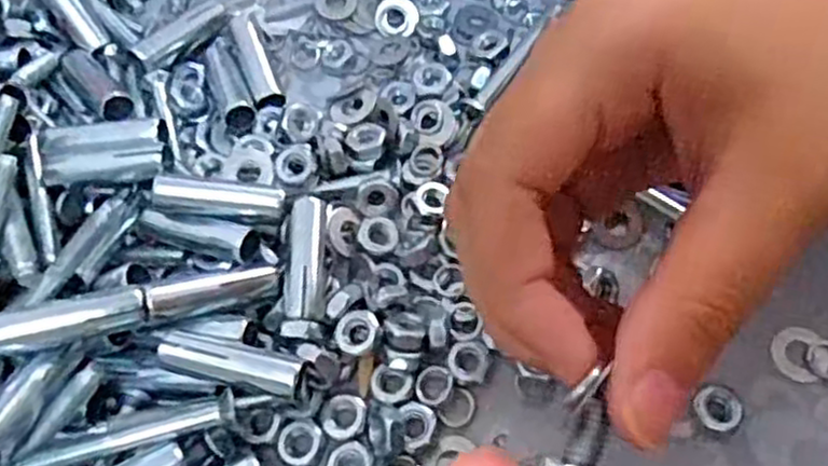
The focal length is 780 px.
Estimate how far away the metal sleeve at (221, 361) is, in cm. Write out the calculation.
Edge pixels: (157, 347), (301, 380)
Real span ≈ 4.1 cm
Span in pixels = √((301 - 157)² + (380 - 347)²) = 148 px
Distance = focal length × real span / span in pixels = 780 × 4.1 / 148 = 21.6 cm
